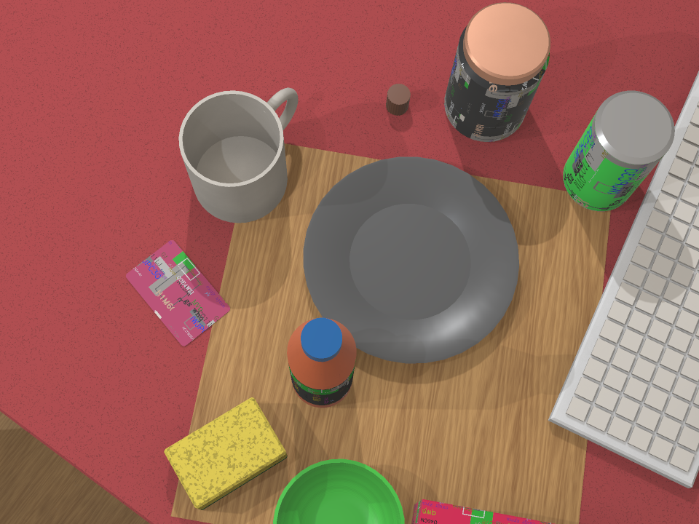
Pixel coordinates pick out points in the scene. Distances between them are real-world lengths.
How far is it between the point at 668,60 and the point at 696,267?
0.706ft

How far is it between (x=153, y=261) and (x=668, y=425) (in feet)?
1.548

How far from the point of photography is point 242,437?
0.821 m

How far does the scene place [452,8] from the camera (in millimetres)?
979

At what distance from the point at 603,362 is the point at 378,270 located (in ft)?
0.698

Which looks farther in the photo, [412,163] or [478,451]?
[412,163]

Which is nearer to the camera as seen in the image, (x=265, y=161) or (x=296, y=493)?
(x=296, y=493)

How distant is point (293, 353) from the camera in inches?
29.56

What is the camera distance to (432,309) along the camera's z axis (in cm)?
88.6

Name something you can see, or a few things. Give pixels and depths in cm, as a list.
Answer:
- plate (411,259): 89.9 cm
- bottle (322,362): 73.0 cm

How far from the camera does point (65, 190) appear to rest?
3.003ft

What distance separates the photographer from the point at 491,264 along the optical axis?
0.892 meters

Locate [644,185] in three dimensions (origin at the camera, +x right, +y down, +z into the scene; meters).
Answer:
(0.276, -0.072, 0.930)

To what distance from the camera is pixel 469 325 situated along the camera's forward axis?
874 mm

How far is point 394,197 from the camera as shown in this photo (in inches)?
35.94

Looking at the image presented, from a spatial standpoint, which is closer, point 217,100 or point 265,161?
point 217,100

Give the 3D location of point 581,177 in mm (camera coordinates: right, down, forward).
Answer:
(205, -74, 878)

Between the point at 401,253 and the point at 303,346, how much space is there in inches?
8.43
